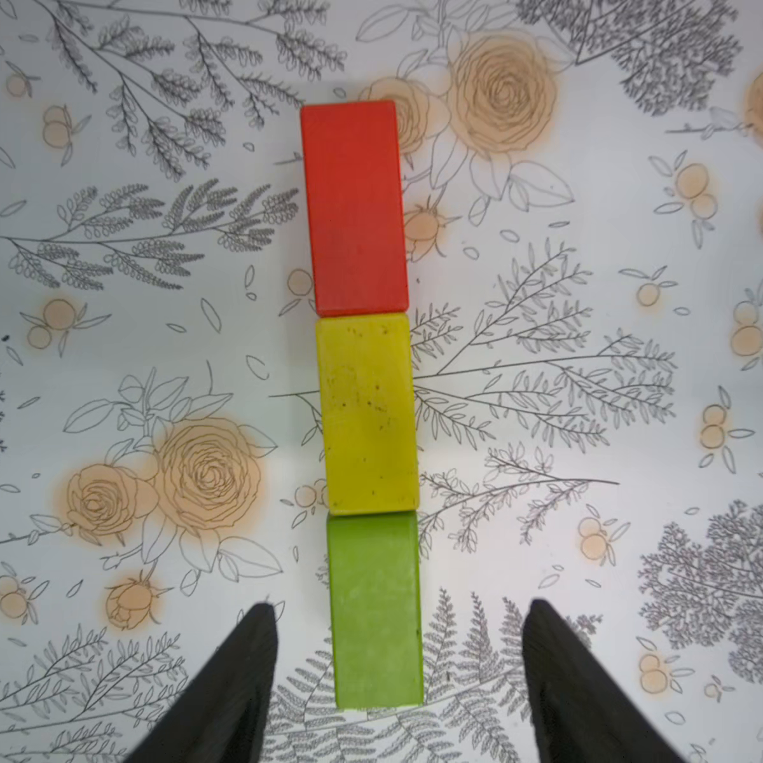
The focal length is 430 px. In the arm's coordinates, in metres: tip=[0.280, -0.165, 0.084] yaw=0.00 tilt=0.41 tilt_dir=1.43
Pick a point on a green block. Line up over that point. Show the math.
Green block: pixel (372, 542)
Where the gripper would land: (385, 537)
Offset right in the picture: about -0.004 m
Offset up in the picture: about -0.002 m
Picture right, in the arm's axes = (cos(yaw), sin(yaw)) = (cos(0.00), sin(0.00)) = (1.000, 0.000)
Picture up, in the arm's axes = (-sin(yaw), cos(yaw)) = (0.000, 1.000)
Move = offset right * picture right + offset up * picture up = -0.004 * (1.000, 0.000) + (-0.002) * (0.000, 1.000) = (-0.004, -0.002) m
New position = tip + move = (0.280, -0.165) + (-0.004, -0.002) = (0.276, -0.167) m
Distance to move = sqrt((-0.004)^2 + (-0.002)^2) = 0.004 m
Lined up already (within 0.02 m)? 0.004 < 0.02, so yes
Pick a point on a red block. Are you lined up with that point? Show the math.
Red block: pixel (351, 149)
Where the gripper would land: (385, 537)
Offset right in the picture: about -0.010 m
Offset up in the picture: about 0.113 m
Picture right, in the arm's axes = (cos(yaw), sin(yaw)) = (cos(0.00), sin(0.00)) = (1.000, 0.000)
Picture up, in the arm's axes = (-sin(yaw), cos(yaw)) = (0.000, 1.000)
Move = offset right * picture right + offset up * picture up = -0.010 * (1.000, 0.000) + 0.113 * (0.000, 1.000) = (-0.010, 0.113) m
New position = tip + move = (0.280, -0.165) + (-0.010, 0.113) = (0.270, -0.052) m
Distance to move = sqrt((-0.010)^2 + 0.113^2) = 0.113 m
Lined up (within 0.02 m)? 0.113 >= 0.02, so no
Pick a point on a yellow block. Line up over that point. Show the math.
Yellow block: pixel (364, 343)
Where the gripper would land: (385, 537)
Offset right in the picture: about -0.006 m
Offset up in the picture: about 0.058 m
Picture right, in the arm's axes = (cos(yaw), sin(yaw)) = (cos(0.00), sin(0.00)) = (1.000, 0.000)
Picture up, in the arm's axes = (-sin(yaw), cos(yaw)) = (0.000, 1.000)
Move = offset right * picture right + offset up * picture up = -0.006 * (1.000, 0.000) + 0.058 * (0.000, 1.000) = (-0.006, 0.058) m
New position = tip + move = (0.280, -0.165) + (-0.006, 0.058) = (0.274, -0.107) m
Distance to move = sqrt((-0.006)^2 + 0.058^2) = 0.058 m
Lined up already (within 0.02 m)? 0.058 >= 0.02, so no
